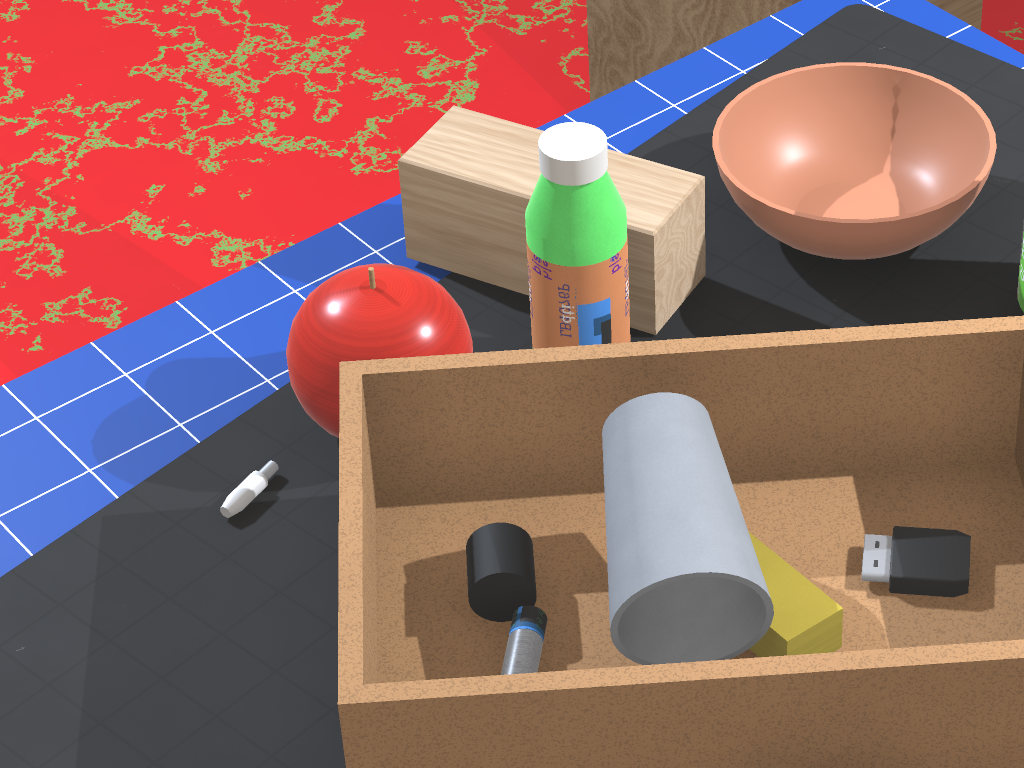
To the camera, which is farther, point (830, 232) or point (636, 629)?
point (830, 232)

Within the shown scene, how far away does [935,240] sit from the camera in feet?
4.311

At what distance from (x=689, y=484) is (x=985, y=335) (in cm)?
15.9

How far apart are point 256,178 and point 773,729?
1897mm

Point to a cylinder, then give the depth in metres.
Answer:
(500,571), 1.105 metres

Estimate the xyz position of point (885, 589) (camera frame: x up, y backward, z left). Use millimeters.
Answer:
(-86, -1126, -156)

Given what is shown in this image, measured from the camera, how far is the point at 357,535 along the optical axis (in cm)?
106.1

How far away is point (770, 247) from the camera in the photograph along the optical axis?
1.316 metres

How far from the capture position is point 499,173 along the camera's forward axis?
1.271 m

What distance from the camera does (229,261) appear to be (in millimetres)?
2729

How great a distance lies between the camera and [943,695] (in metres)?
1.003

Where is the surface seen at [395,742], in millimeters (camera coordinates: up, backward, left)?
(-134, -1006, 43)

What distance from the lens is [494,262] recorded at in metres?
1.293

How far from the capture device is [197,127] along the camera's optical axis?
291.8cm

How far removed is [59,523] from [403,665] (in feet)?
0.609

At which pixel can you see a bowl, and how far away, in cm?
[853, 157], 135.7 cm

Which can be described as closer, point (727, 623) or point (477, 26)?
point (727, 623)

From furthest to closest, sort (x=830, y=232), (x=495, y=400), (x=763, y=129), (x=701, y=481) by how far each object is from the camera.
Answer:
(x=763, y=129) → (x=830, y=232) → (x=495, y=400) → (x=701, y=481)

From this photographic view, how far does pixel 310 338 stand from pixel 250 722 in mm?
180
